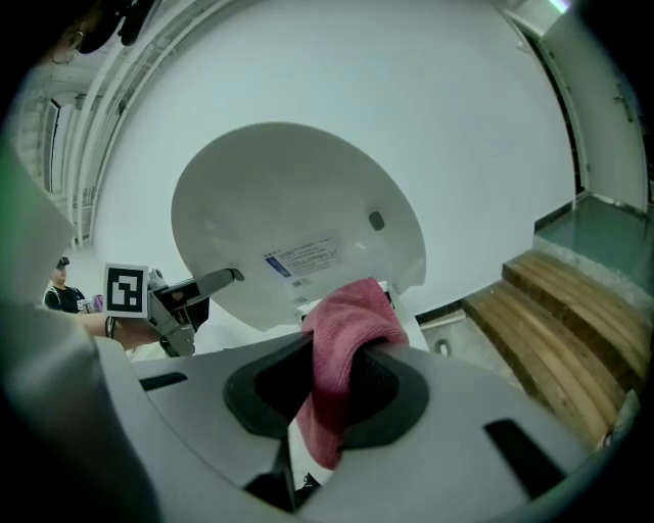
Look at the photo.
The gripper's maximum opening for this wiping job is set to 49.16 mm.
Could you check if the cloth at x=342, y=347 is closer to the camera than 38 mm?

no

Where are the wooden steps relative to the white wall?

Next to it, on the right

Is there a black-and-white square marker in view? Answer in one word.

Yes

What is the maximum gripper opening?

The maximum gripper opening is 49.16 mm.

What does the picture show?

A wide-angle gripper view shows a pink cloth in front of a raised toilet lid, with another gripper holding the lid's edge, a white wall behind and wooden steps to the right.

How far does pixel x=359, y=349 lie from the point of view of this shot, in mm? Roughly is fine.

79 mm

